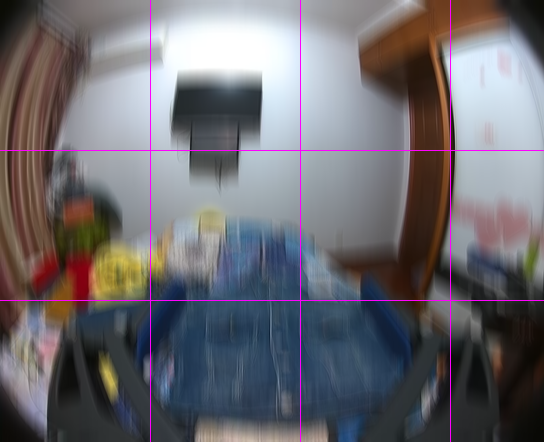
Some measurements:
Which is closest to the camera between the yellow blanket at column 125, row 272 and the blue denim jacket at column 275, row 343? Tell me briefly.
It looks like the blue denim jacket is nearer.
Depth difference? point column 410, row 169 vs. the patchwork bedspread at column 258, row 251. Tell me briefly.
I'd say 1.07 m.
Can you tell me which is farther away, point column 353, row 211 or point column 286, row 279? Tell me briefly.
point column 353, row 211
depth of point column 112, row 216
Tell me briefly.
It's 1.41 m away.
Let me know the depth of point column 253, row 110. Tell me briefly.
Estimated at 1.53 m.
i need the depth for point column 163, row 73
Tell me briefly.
Around 1.32 m.
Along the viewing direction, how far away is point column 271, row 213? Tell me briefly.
About 1.85 m from the camera.
